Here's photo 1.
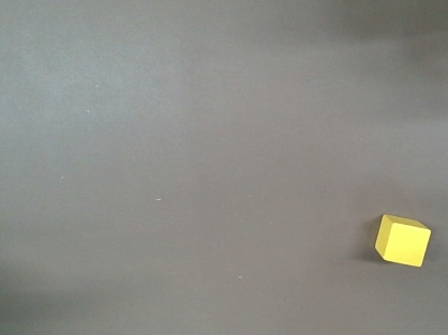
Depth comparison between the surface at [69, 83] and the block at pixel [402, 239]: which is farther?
the surface at [69, 83]
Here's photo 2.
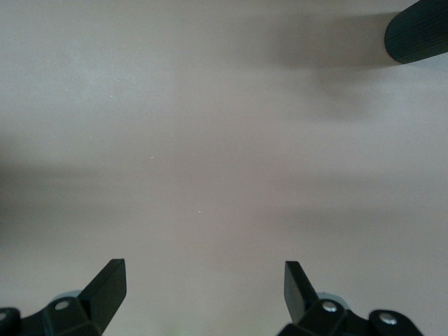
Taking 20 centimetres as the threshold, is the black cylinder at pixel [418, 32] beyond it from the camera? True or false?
true
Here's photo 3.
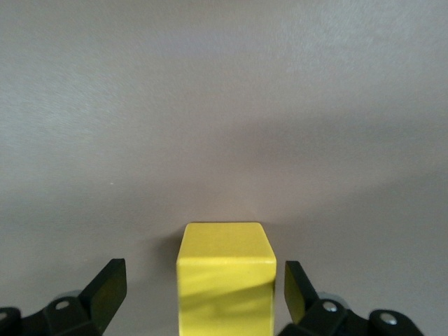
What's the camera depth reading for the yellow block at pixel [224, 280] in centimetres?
approx. 13.7 centimetres
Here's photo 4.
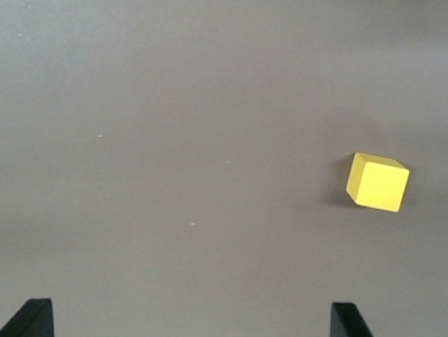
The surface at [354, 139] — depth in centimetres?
approx. 55.2 centimetres
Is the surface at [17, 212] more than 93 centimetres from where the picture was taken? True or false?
false
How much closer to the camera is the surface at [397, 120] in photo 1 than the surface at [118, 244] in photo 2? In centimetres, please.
9.0 centimetres
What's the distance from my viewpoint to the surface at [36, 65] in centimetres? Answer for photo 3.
approx. 15.8 centimetres
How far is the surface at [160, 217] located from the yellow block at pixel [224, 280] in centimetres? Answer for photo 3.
approx. 6.5 centimetres
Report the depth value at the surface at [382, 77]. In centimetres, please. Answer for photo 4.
approx. 53.2 centimetres
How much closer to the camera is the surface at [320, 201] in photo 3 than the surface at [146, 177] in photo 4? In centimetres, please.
38.8 centimetres
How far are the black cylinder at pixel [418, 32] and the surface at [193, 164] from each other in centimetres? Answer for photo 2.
approx. 44.5 centimetres
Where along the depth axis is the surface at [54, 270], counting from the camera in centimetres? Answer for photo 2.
approx. 61.9 centimetres
